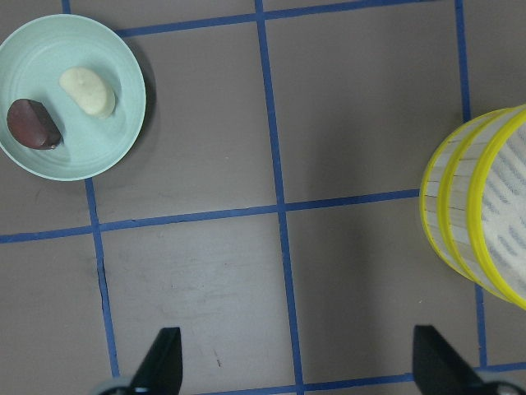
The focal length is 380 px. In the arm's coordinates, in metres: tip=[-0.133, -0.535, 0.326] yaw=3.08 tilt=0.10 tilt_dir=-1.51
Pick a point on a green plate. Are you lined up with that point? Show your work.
Green plate: at (124, 140)
Spot straight below the gripper: (280, 240)
Gap right in the picture ≈ -0.192 m
Gap up in the picture ≈ 0.130 m
Picture right, in the arm's axes = (cos(yaw), sin(yaw)) = (cos(3.08), sin(3.08)) = (-0.998, 0.062)
Picture up, in the arm's axes = (-sin(yaw), cos(yaw)) = (-0.062, -0.998)
Move = gap right × picture right + gap up × picture up = -0.192 × (-0.998, 0.062) + 0.130 × (-0.062, -0.998) = (0.184, -0.142) m
Target = tip + move = (-0.133, -0.535) + (0.184, -0.142) = (0.051, -0.677) m
Length of the move = √(0.184² + (-0.142)²) = 0.232 m
Lined up (within 0.02 m)? 0.232 ≥ 0.02, so no
